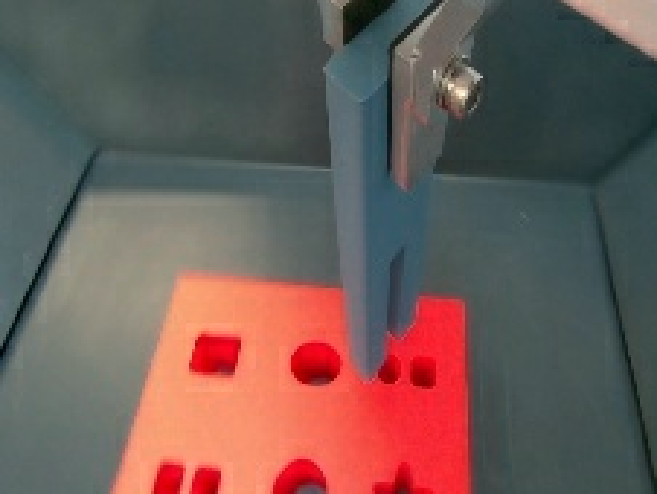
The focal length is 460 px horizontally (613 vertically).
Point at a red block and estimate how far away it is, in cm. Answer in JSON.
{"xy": [254, 405], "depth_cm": 31.7}
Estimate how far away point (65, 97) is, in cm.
46.5
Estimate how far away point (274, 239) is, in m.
0.441
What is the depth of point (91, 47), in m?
0.436
